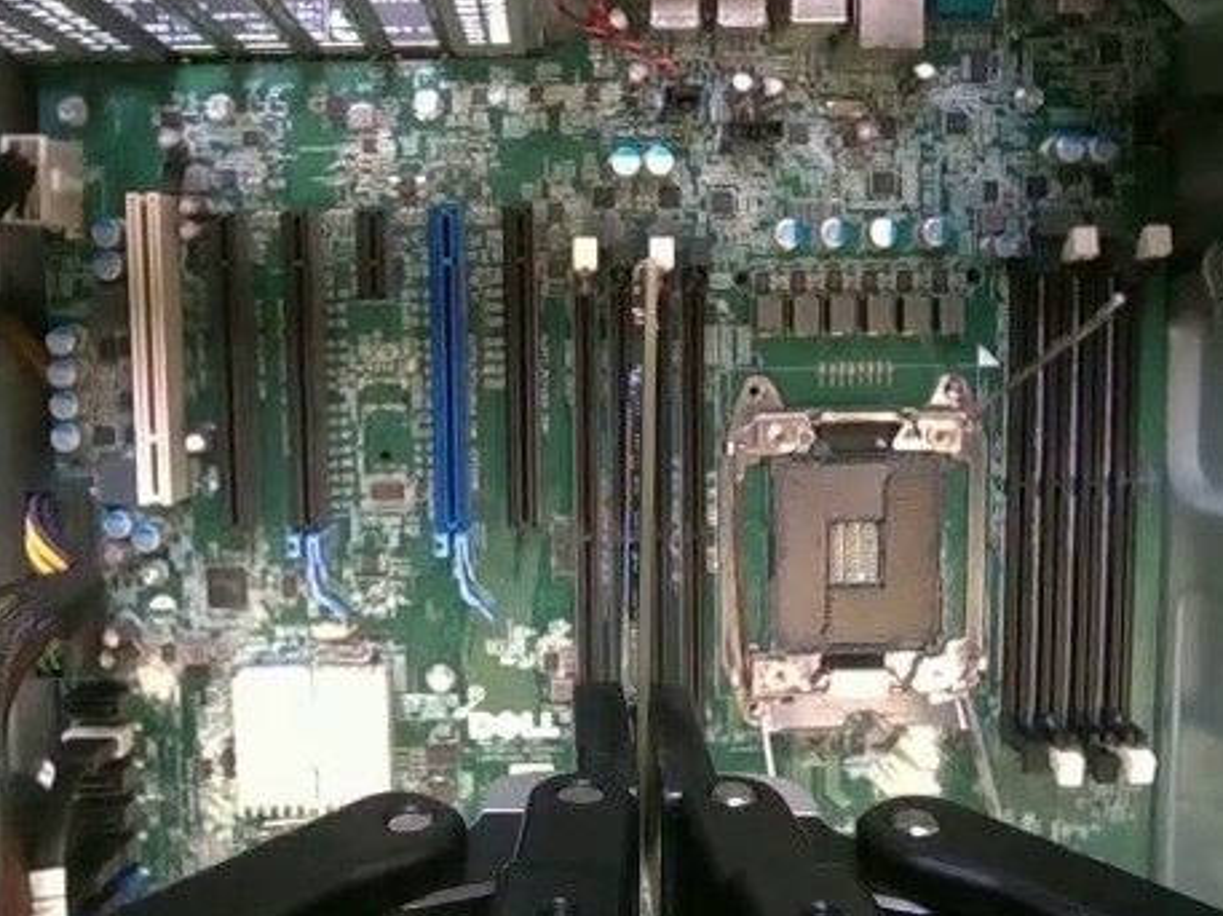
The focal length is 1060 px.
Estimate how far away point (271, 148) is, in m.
0.30
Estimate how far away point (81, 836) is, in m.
0.29
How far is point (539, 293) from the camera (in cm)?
29.8
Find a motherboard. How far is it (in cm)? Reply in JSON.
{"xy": [729, 365], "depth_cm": 30.2}
